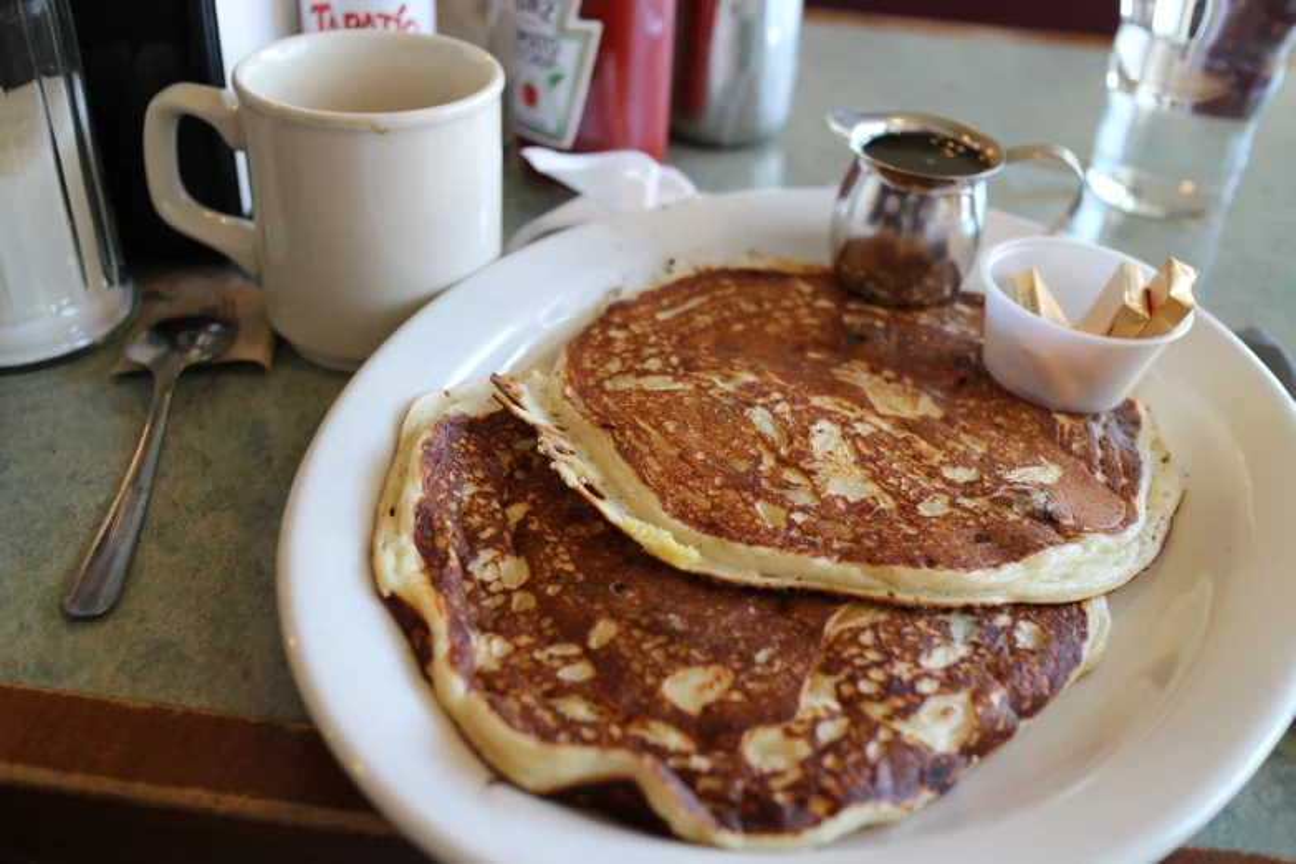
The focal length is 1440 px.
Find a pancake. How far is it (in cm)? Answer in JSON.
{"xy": [686, 656], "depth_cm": 35.1}
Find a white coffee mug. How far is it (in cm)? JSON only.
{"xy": [346, 179], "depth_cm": 41.9}
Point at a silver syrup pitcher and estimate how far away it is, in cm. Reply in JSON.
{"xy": [921, 204], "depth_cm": 47.3}
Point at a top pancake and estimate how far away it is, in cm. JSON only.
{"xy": [844, 447], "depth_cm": 41.9}
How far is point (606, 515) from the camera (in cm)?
38.0
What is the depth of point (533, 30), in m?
0.54
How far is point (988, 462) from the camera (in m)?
0.42
